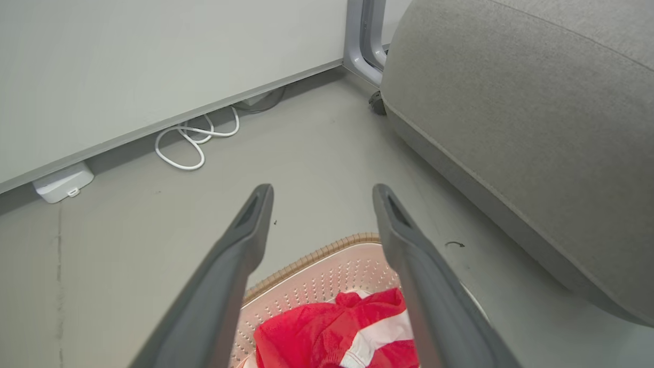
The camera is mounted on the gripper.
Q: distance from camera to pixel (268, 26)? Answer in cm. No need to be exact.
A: Approx. 53 centimetres.
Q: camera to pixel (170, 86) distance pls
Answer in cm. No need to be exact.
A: Approx. 50 centimetres.
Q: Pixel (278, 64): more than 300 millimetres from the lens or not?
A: Yes.
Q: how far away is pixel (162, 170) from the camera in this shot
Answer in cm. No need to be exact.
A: Approx. 57 centimetres.
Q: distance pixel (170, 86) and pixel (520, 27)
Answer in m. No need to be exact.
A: Approx. 0.58 metres.
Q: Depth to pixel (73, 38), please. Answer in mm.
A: Approx. 371 millimetres.
